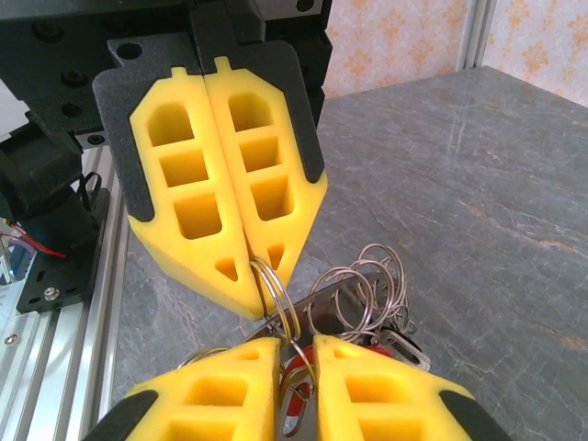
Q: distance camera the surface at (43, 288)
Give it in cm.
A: About 36.9 centimetres.
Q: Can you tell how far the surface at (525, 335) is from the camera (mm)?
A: About 288 millimetres.
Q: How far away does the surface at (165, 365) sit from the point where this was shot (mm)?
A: About 300 millimetres.
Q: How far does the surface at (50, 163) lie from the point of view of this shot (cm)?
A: About 34.5 centimetres.
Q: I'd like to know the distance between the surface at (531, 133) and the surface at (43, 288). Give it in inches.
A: About 25.7 inches.
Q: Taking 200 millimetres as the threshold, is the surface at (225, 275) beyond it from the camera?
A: No.
